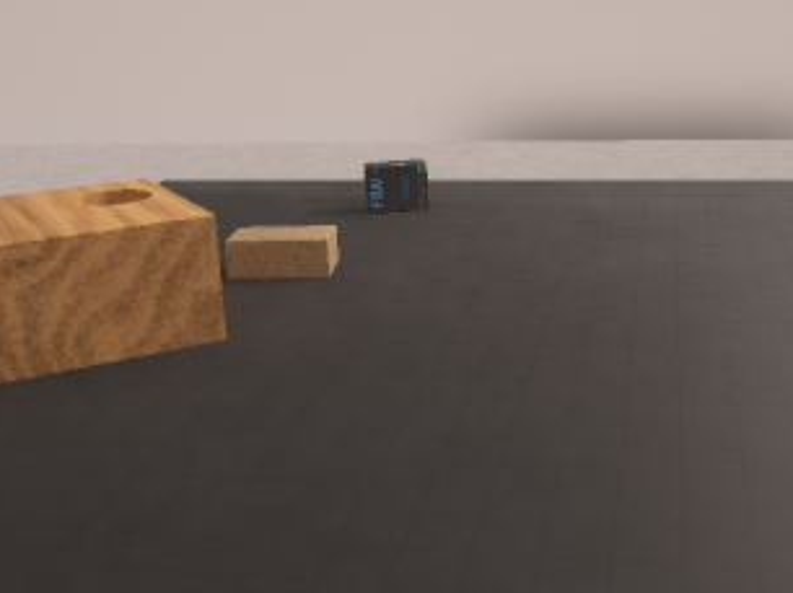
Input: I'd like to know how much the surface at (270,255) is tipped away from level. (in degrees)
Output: Approximately 88 degrees
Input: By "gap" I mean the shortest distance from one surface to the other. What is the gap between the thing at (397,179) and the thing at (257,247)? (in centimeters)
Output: Approximately 16 centimeters
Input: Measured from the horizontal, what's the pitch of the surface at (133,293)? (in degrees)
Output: Approximately 90 degrees
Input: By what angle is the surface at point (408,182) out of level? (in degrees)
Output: Approximately 90 degrees
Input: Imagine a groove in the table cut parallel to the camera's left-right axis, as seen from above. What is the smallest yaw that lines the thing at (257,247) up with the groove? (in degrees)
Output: Approximately 6 degrees
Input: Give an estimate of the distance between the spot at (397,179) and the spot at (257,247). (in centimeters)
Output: Approximately 22 centimeters
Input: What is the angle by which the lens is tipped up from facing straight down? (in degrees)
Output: Approximately 73 degrees
